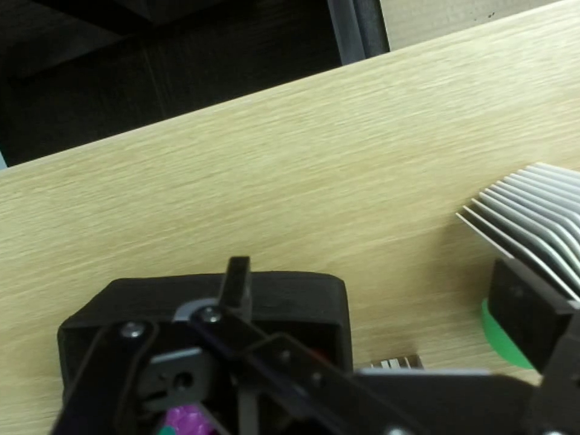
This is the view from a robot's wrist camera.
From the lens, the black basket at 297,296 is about 26.9 centimetres away.
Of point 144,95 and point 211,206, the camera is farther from point 144,95.
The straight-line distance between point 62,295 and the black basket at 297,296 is 18.1 centimetres.
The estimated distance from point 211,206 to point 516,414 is 24.2 centimetres.
